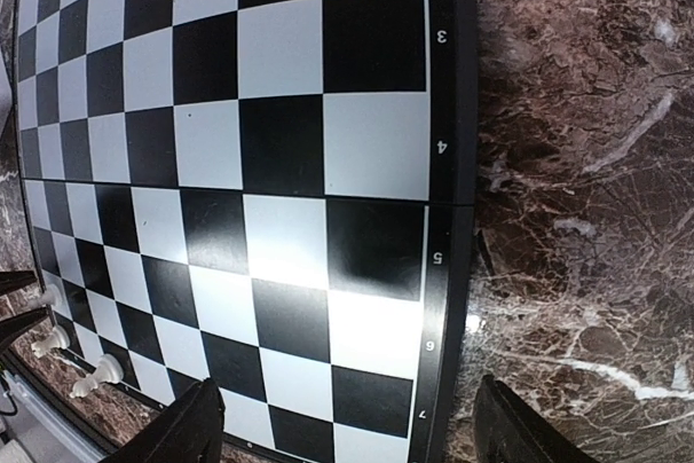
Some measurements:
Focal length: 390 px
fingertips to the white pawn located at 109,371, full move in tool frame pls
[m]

Using the gripper's own axes, the move from the fingertips to the white pawn located at 109,371 is 0.143 meters to the left, 0.085 meters down and 0.067 meters forward.

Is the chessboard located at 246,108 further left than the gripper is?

yes

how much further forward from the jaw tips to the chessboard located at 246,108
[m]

Approximately 0.066 meters.

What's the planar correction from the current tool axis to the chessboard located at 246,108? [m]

You'd move 0.034 meters to the left and 0.062 meters up.

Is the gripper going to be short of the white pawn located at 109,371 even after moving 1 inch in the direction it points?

yes

